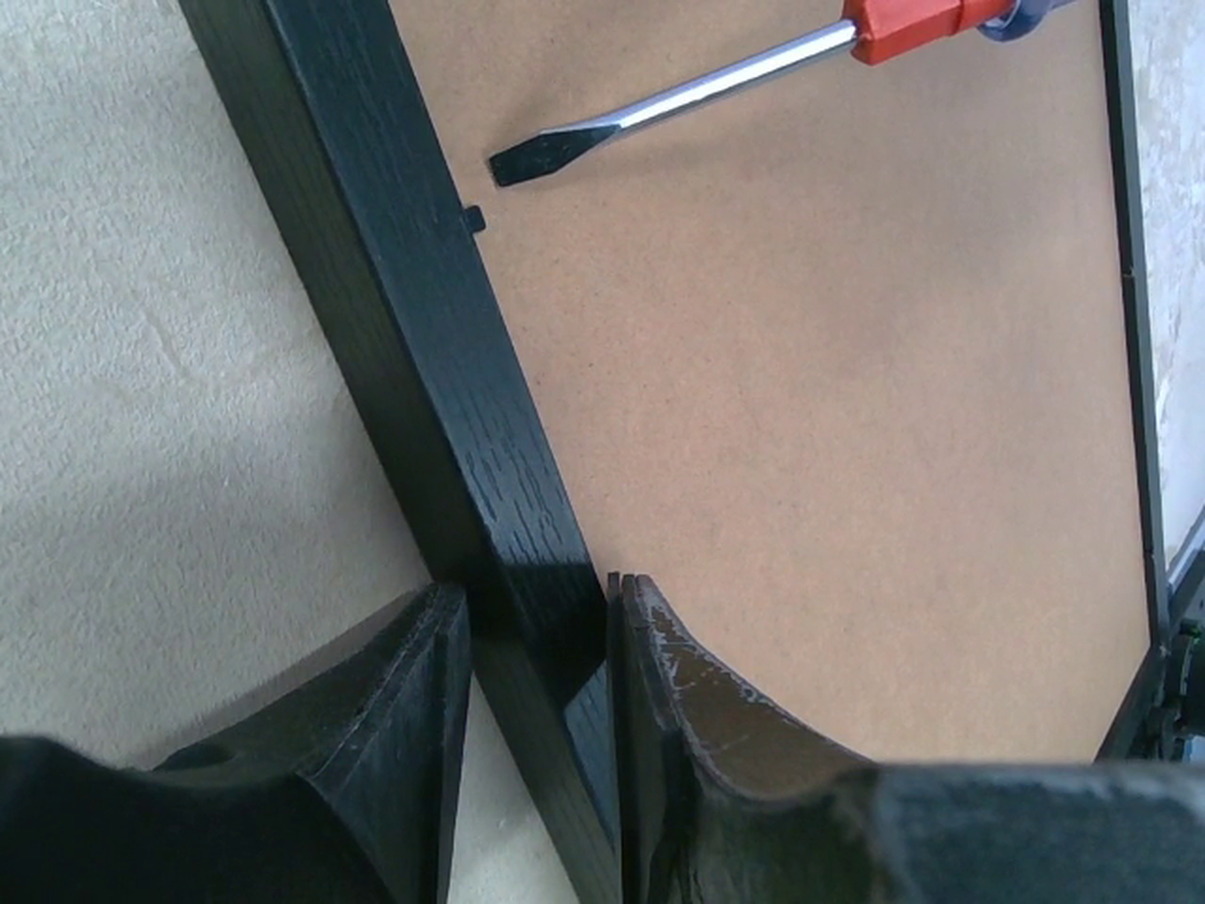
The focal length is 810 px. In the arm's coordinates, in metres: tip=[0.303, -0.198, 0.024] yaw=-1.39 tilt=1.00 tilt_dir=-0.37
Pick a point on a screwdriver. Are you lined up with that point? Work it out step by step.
Screwdriver: pixel (541, 155)
Spot straight below the gripper: (542, 596)
Gap right in the picture ≈ -0.003 m
Gap up in the picture ≈ 0.079 m
Picture right, in the arm's axes = (cos(yaw), sin(yaw)) = (cos(-1.39), sin(-1.39)) = (0.180, -0.984)
Picture up, in the arm's axes = (-sin(yaw), cos(yaw)) = (0.984, 0.180)
Move = gap right × picture right + gap up × picture up = -0.003 × (0.180, -0.984) + 0.079 × (0.984, 0.180) = (0.077, 0.017) m
New position = tip + move = (0.303, -0.198) + (0.077, 0.017) = (0.380, -0.181) m
Distance to move = √(0.077² + 0.017²) = 0.079 m
Lined up (within 0.02 m)? 0.079 ≥ 0.02, so no
